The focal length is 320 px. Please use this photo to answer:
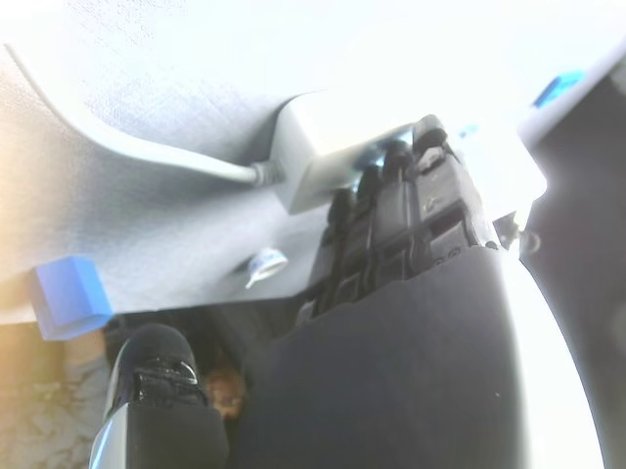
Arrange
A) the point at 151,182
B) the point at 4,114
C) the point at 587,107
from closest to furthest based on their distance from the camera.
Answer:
1. the point at 4,114
2. the point at 151,182
3. the point at 587,107

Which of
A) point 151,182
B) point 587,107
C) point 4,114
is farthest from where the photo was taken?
point 587,107

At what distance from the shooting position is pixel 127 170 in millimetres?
136

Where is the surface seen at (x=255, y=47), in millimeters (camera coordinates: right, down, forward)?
(-28, -73, 116)

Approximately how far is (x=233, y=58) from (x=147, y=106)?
35mm

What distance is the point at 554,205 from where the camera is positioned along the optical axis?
0.663 metres

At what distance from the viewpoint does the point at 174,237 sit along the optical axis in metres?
0.211

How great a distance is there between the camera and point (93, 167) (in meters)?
0.124

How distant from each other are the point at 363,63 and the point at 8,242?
177 mm

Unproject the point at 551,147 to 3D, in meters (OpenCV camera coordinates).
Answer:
(0.430, -0.204, 0.637)

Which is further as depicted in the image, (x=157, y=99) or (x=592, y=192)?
(x=592, y=192)

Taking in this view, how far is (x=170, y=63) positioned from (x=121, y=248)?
0.126 metres

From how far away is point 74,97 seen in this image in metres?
0.096

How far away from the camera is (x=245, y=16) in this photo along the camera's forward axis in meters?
0.103

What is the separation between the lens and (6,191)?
111mm

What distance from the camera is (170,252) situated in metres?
0.227

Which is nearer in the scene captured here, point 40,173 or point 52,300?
point 40,173

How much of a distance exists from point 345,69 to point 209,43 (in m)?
0.066

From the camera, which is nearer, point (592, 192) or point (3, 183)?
point (3, 183)

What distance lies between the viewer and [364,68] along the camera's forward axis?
0.512 feet

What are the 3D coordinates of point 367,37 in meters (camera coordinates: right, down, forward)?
(0.014, -0.094, 0.141)

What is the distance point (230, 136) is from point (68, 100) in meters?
0.064

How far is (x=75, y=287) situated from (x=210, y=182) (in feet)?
0.285
